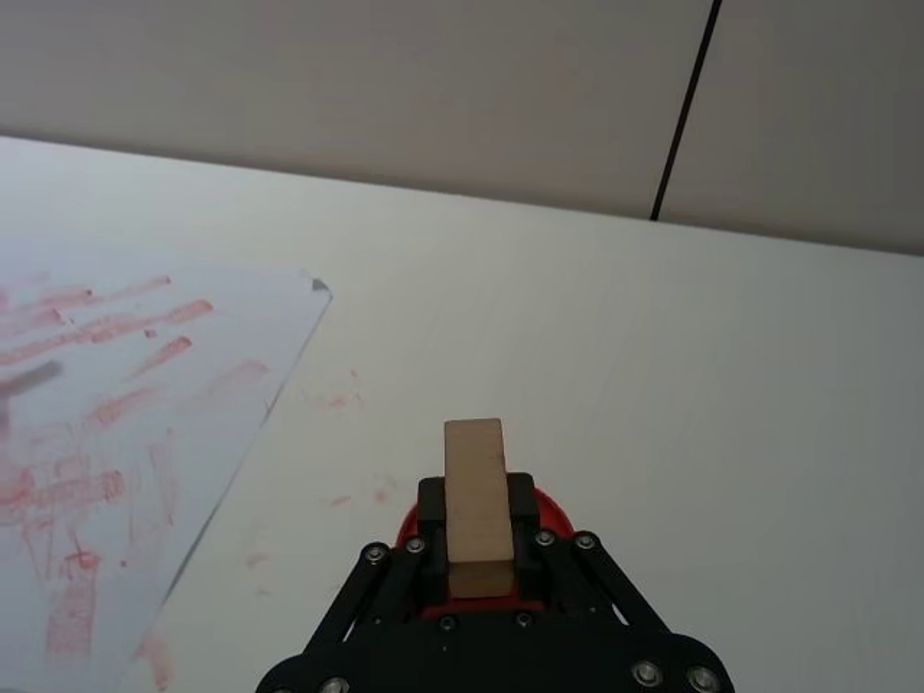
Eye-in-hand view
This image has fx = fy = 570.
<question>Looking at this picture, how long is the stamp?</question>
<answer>I'd guess 4.8 cm.</answer>
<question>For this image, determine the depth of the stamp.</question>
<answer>It's 15.5 cm away.</answer>
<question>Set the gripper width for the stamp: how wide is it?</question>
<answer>roughly 1.7 cm</answer>
